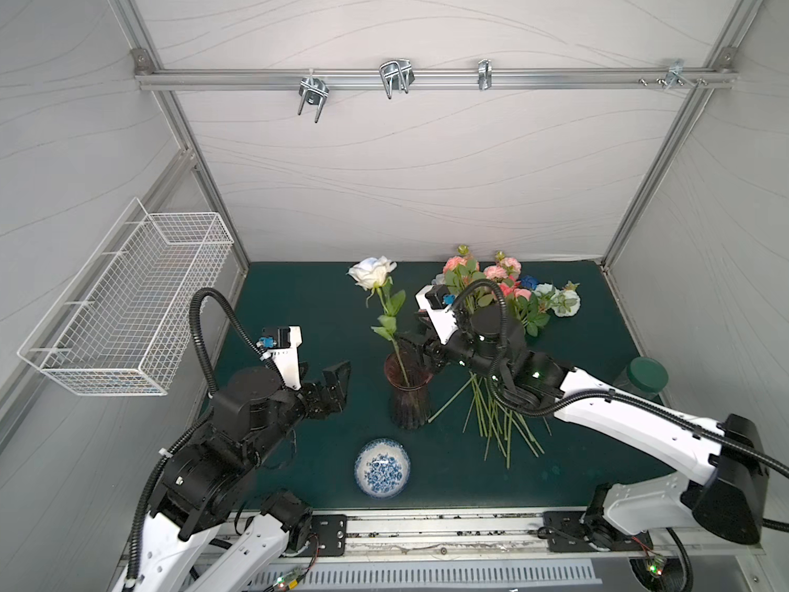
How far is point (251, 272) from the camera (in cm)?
125.5
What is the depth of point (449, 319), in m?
0.606
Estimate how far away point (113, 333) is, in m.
0.677
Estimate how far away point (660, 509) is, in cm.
53.5
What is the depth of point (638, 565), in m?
0.737
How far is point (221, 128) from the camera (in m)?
0.937
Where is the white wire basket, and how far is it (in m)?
(125, 332), 0.685 m
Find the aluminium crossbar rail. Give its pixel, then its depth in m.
(144, 78), 0.792 m
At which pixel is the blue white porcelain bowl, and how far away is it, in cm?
(383, 466), 83.1 cm
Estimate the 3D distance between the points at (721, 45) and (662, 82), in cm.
13.6
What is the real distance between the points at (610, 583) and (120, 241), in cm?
111.4
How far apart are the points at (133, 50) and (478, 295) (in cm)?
95.1
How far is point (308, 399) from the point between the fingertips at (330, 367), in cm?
10.2
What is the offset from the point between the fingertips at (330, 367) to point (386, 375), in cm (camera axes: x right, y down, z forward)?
8.9, 3.3, 9.2
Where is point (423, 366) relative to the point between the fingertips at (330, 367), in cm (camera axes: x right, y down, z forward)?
15.7, -0.4, -1.1
